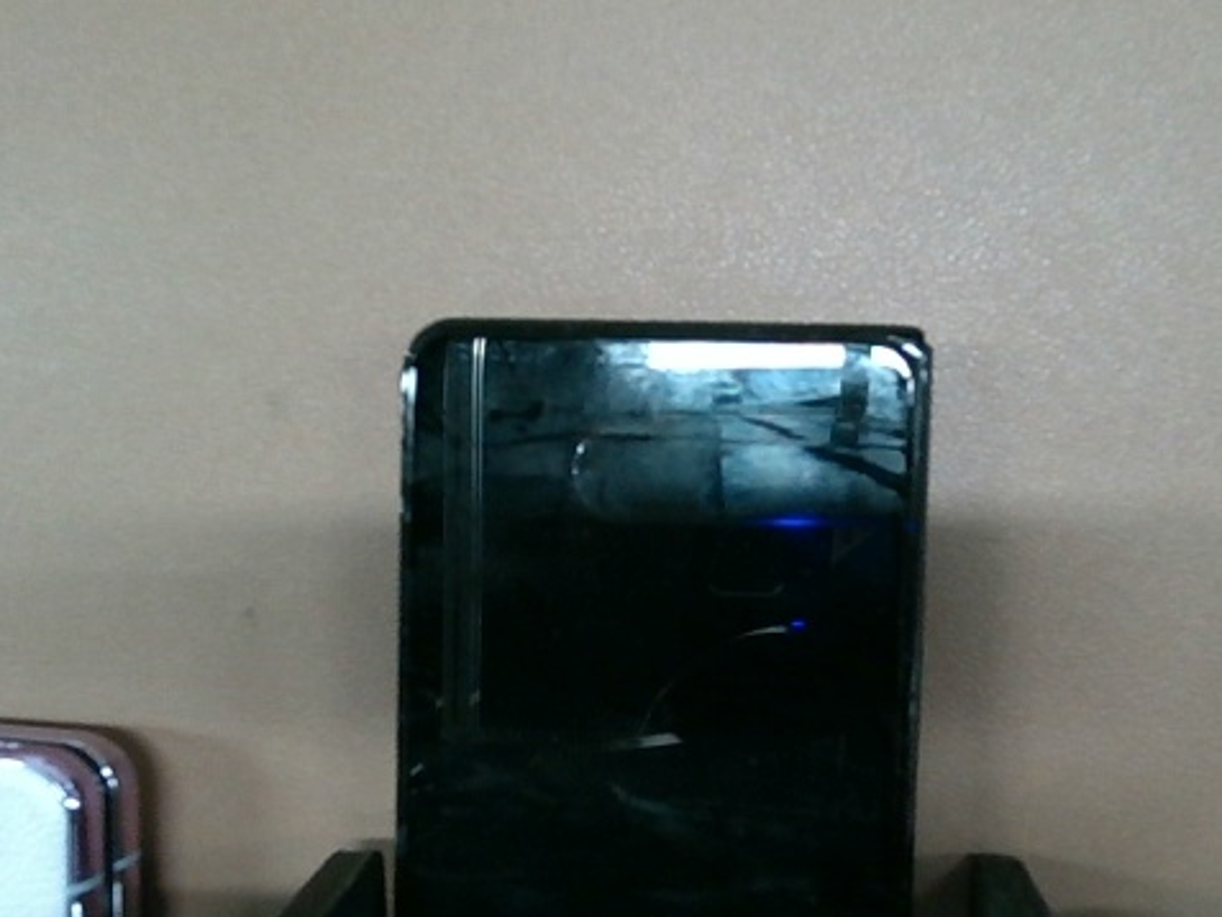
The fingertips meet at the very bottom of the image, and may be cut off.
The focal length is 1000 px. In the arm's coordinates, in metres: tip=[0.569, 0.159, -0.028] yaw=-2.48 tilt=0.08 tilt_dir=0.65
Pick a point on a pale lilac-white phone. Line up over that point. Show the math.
Pale lilac-white phone: at (3, 890)
Spot straight below the gripper: (678, 878)
Offset right in the image ≈ -0.087 m
Offset up in the image ≈ 0.014 m
Image right, in the arm's axes = (cos(yaw), sin(yaw)) = (cos(-2.48), sin(-2.48)) = (-0.789, -0.614)
Image up, in the arm's axes = (-sin(yaw), cos(yaw)) = (0.614, -0.789)
Move = offset right * image right + offset up * image up = -0.087 * (-0.789, -0.614) + 0.014 * (0.614, -0.789) = (0.077, 0.042) m
New position = tip + move = (0.569, 0.159) + (0.077, 0.042) = (0.646, 0.201) m
Distance to move = sqrt(0.077^2 + 0.042^2) = 0.088 m
Lined up before the move (within 0.02 m)? 0.088 >= 0.02, so no
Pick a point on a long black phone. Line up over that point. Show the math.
Long black phone: at (664, 723)
Spot straight below the gripper: (678, 878)
Offset right in the image ≈ 0.005 m
Offset up in the image ≈ 0.037 m
Image right, in the arm's axes = (cos(yaw), sin(yaw)) = (cos(-2.48), sin(-2.48)) = (-0.789, -0.614)
Image up, in the arm's axes = (-sin(yaw), cos(yaw)) = (0.614, -0.789)
Move = offset right * image right + offset up * image up = 0.005 * (-0.789, -0.614) + 0.037 * (0.614, -0.789) = (0.019, -0.032) m
New position = tip + move = (0.569, 0.159) + (0.019, -0.032) = (0.588, 0.127) m
Distance to move = sqrt(0.019^2 + (-0.032)^2) = 0.037 m
Lined up before the move (within 0.02 m)? 0.037 >= 0.02, so no
